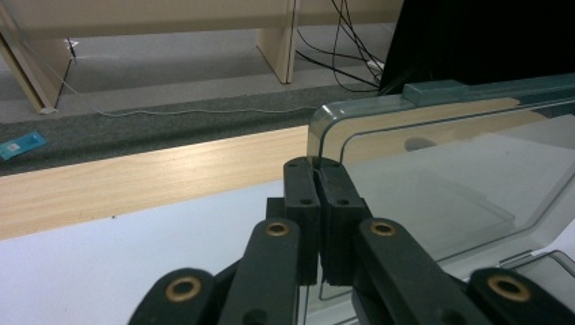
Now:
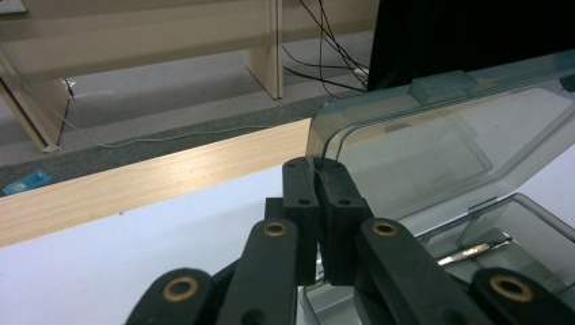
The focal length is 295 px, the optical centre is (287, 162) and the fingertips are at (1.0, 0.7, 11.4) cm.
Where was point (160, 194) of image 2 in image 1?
[158, 195]
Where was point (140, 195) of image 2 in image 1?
[136, 194]
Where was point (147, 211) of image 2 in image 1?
[142, 217]
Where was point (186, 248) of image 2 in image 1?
[182, 262]
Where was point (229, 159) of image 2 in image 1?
[236, 161]
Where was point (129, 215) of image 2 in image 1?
[122, 220]
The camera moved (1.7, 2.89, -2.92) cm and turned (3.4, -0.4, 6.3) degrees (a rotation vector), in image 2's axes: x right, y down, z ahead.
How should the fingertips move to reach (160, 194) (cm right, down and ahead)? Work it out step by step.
Same point in image 1: (158, 195)
Lens distortion: small
Without the rotation = (158, 195) rotated by (-3.4, 0.4, -6.3) degrees = (165, 227)
Parallax in y = 227 - 194 = 33 px
Pixels from centre = 227 - 162 = 65 px
Depth = (focal length * move down - pixels from centre * move ahead) / parallax = (295 * 2.89 - 65 * (-2.92)) / 33 = (852.55 - (-189.8)) / 33 = 1042.35 / 33 = 31.6 cm
Right of the camera = (x - centre x) * depth / focal length = (160 - 287) * 31.6 / 295 = -13.6 cm
Down from the camera = (y - centre y) * depth / focal length = (194 - 162) * 31.6 / 295 = 3.4 cm
Offset = (right, down, depth) - fingertips = (-13.6, 3.4, 31.6) - (1.0, 0.7, 11.4) = (-14.6, 2.7, 20.2) cm
Between the fingers? no
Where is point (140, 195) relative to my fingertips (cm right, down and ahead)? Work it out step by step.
Same point in image 1: (136, 194)
Lens distortion: small
Without the rotation = (136, 194) rotated by (-3.4, 0.4, -6.3) degrees = (143, 228)
Parallax in y = 228 - 195 = 33 px
Pixels from centre = 228 - 162 = 66 px
Depth = (focal length * move down - pixels from centre * move ahead) / parallax = (295 * 2.89 - 66 * (-2.92)) / 33 = (852.55 - (-192.72)) / 33 = 1045.27 / 33 = 31.7 cm
Right of the camera: about -15.9 cm
Down from the camera: about 3.6 cm
Offset = (right, down, depth) - fingertips = (-15.9, 3.6, 31.7) - (1.0, 0.7, 11.4) = (-16.9, 2.9, 20.3) cm
Between the fingers? no
